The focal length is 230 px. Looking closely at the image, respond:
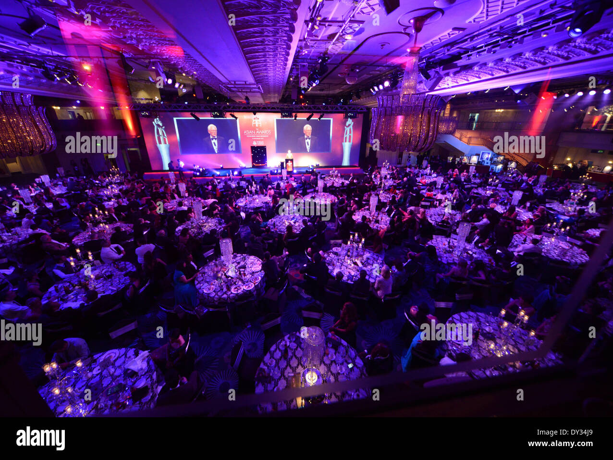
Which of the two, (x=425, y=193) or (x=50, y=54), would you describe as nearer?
(x=50, y=54)

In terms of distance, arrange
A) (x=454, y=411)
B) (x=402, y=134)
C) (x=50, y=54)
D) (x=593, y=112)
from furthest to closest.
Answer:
1. (x=593, y=112)
2. (x=50, y=54)
3. (x=402, y=134)
4. (x=454, y=411)

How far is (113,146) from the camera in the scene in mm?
17175

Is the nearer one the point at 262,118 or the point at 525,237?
the point at 525,237

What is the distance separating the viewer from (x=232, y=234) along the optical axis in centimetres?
736

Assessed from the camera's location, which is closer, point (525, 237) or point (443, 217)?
point (525, 237)

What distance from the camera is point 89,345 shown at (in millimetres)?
4406

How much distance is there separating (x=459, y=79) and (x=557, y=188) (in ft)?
30.3

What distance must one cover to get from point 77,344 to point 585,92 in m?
24.6

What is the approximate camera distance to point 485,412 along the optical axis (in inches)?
52.9

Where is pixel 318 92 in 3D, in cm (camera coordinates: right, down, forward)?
(90, -1073, 1802)

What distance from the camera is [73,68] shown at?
25.5 ft

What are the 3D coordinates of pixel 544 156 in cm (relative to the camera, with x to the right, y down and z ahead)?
(1827, -565, 1791)

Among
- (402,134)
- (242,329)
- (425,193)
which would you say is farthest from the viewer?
(425,193)

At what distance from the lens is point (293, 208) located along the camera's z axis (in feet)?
29.1

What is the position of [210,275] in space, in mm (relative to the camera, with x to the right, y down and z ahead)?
(-2080, 976, 4977)

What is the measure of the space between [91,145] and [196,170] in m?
9.05

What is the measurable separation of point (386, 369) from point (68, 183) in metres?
15.9

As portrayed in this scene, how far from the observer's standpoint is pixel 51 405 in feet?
8.30

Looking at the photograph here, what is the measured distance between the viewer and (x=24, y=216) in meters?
7.94

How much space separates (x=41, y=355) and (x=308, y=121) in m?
17.0

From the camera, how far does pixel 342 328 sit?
13.4 ft

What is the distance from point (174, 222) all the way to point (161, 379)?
17.6 feet
